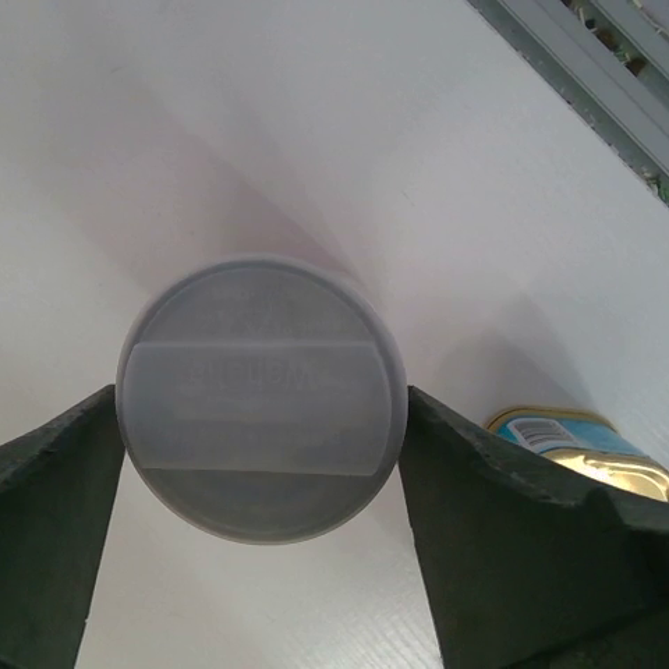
[request] Is the grey lid small enough across to fit a 14 centimeters opening?
[reply] yes
